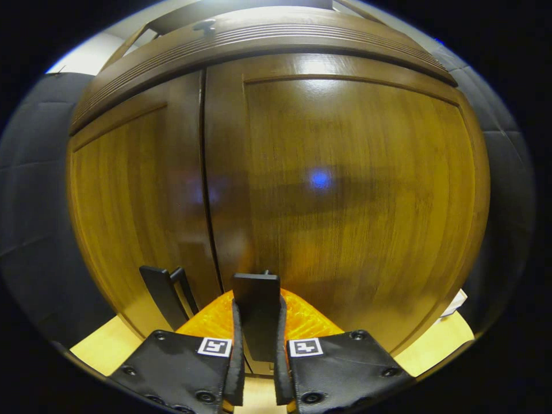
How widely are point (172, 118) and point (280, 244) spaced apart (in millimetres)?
147

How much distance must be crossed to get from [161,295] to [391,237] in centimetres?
19.6

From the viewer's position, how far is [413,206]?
11.8cm

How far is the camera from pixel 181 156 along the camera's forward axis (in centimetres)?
12.6

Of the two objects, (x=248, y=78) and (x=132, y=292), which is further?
(x=132, y=292)

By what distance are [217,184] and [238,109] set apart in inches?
2.58

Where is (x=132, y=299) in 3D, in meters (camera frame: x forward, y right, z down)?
(0.176, -0.208, 0.155)

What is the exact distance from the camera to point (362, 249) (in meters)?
0.130

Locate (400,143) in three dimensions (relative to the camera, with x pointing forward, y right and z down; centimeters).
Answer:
(10.8, 9.5, -5.4)

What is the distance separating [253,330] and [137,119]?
0.762ft

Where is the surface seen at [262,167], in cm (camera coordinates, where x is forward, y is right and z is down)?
(12.3, -0.9, -3.0)

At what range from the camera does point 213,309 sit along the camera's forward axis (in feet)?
0.321

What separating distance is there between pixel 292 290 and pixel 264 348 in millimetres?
66

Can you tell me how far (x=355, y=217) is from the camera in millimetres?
125

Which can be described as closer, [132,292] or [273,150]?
[273,150]

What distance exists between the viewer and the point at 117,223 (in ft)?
0.484

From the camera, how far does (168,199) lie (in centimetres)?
13.5

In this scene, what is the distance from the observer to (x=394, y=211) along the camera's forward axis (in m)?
0.121

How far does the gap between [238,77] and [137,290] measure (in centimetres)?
29.3

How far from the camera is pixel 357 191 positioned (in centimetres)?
12.1

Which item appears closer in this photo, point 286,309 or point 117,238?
point 286,309
